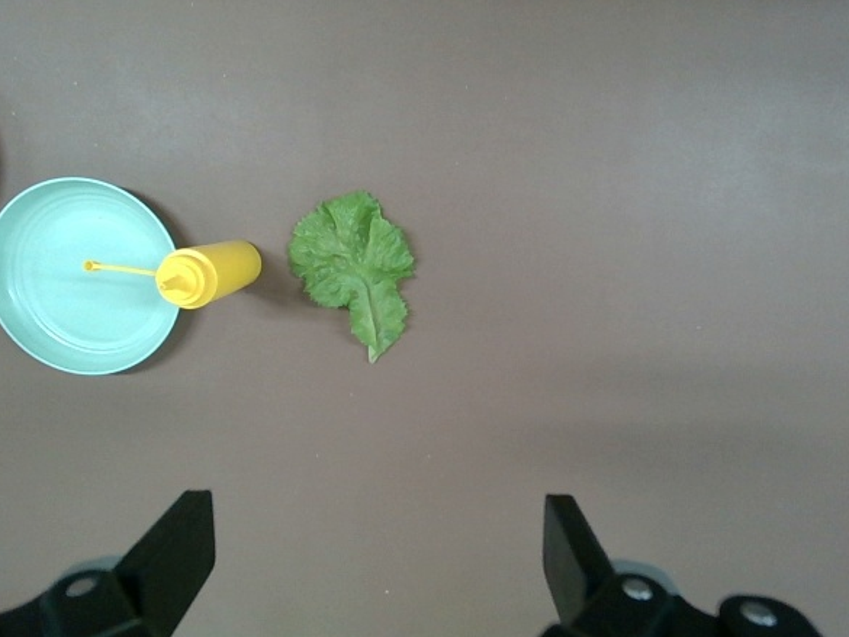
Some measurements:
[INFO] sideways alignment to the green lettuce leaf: Left by 6 centimetres
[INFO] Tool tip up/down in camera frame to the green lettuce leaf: Up
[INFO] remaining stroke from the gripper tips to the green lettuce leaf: 41 centimetres
